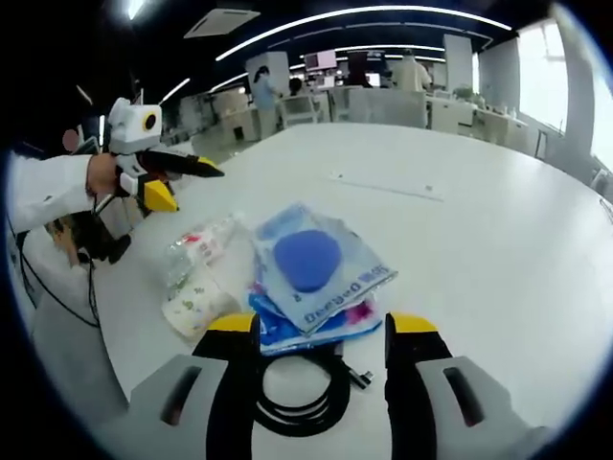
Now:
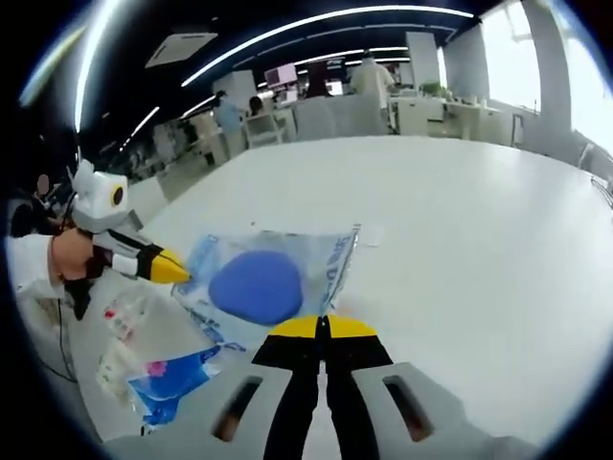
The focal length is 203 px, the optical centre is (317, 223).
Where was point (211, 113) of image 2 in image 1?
[241, 90]
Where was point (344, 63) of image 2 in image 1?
[384, 56]
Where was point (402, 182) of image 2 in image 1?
[453, 166]
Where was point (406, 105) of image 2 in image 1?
[440, 106]
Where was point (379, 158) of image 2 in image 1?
[431, 146]
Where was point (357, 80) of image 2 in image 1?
[397, 74]
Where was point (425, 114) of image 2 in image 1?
[457, 117]
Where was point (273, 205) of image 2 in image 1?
[354, 166]
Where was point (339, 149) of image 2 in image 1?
[394, 134]
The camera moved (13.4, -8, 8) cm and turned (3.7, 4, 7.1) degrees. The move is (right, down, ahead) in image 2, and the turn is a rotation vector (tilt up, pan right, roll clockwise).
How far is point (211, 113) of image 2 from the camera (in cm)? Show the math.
Match in image 1: (241, 90)
Lens distortion: too large to triangulate
Estimated depth ~ 418.2 cm
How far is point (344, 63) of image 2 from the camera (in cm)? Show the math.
Match in image 1: (384, 56)
Lens distortion: too large to triangulate
Estimated depth ~ 239.1 cm
